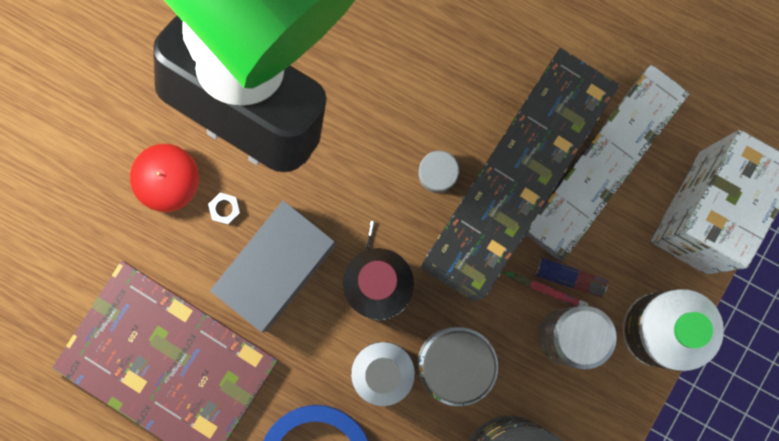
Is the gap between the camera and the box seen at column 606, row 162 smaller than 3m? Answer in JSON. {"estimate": true}
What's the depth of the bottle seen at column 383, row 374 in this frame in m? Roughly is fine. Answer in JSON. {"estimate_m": 1.2}
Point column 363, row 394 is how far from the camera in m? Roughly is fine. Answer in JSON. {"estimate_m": 1.3}
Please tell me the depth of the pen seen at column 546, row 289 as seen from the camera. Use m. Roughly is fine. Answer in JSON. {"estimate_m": 1.4}
